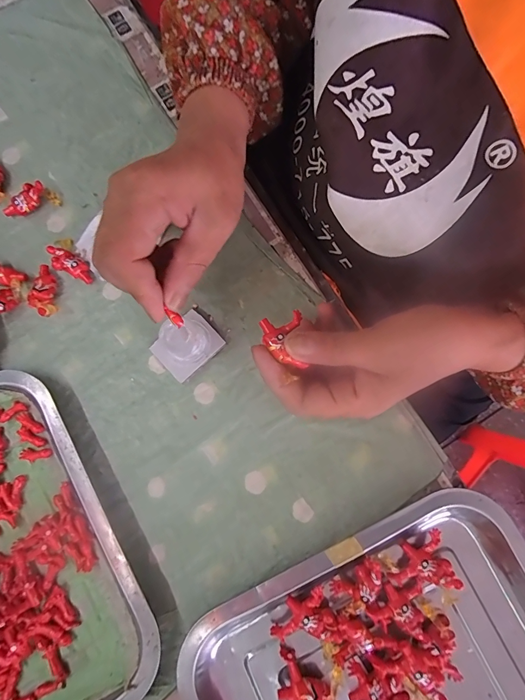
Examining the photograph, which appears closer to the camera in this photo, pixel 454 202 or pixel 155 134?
pixel 454 202

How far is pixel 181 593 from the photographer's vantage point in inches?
10.95

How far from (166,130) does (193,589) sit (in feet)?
1.29

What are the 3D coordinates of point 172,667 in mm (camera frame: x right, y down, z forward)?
(-65, 228, 265)

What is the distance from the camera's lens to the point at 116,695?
250 millimetres

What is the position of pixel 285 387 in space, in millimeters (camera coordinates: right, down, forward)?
(15, 25, 246)

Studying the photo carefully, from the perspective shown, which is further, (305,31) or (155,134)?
(155,134)

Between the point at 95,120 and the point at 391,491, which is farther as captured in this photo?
the point at 95,120

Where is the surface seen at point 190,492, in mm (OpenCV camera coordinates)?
(-57, 113, 293)

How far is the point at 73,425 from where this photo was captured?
0.993 feet

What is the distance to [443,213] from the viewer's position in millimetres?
249

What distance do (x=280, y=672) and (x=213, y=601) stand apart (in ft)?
0.23

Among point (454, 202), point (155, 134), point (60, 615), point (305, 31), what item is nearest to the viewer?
point (454, 202)

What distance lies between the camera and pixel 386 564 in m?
0.27

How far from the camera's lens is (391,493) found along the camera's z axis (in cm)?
28.7

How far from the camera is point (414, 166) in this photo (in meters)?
0.24

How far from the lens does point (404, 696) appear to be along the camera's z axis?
254mm

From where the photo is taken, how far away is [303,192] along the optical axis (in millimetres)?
314

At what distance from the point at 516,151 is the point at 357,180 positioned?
0.305ft

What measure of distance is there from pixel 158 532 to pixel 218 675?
4.15 inches

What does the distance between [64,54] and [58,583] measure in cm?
46.7

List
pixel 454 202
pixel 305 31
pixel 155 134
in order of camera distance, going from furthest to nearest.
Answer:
pixel 155 134 > pixel 305 31 > pixel 454 202

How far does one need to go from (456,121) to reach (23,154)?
1.182 feet
